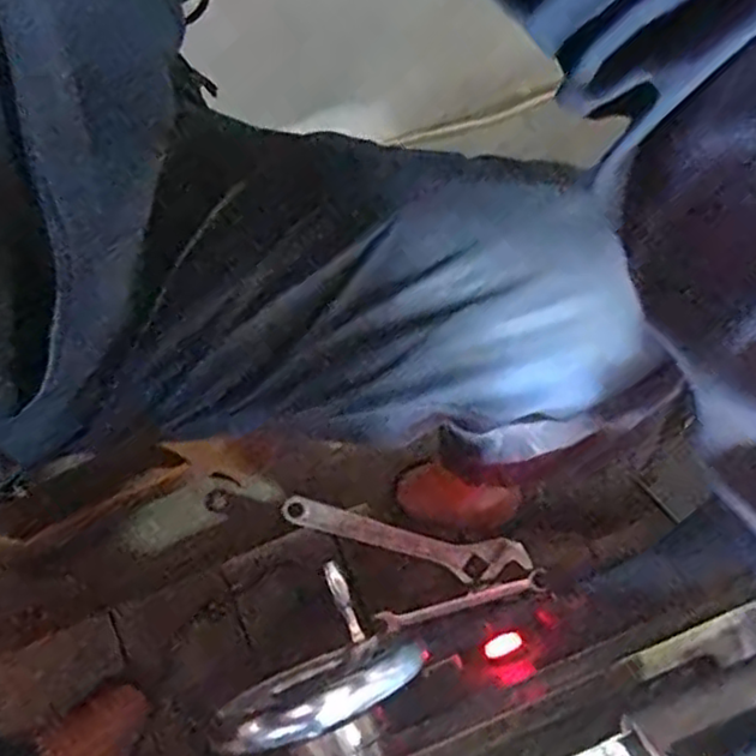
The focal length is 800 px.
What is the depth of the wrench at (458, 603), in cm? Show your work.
Edge pixels: (375, 625), (543, 579)
Real span parallel to the image plane ≈ 19.7 cm
Span in pixels = √((543 - 375)² + (625 - 579)²) = 174 px
Distance from the camera = focal length · real span / span in pixels = 800 · 19.7 / 174 = 90.6 cm
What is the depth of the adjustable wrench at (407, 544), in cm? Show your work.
Edge pixels: (284, 518), (533, 570)
Real span parallel to the image plane ≈ 28.9 cm
Span in pixels = √((533 - 284)² + (570 - 518)²) = 254 px
Distance from the camera = focal length · real span / span in pixels = 800 · 28.9 / 254 = 91.0 cm
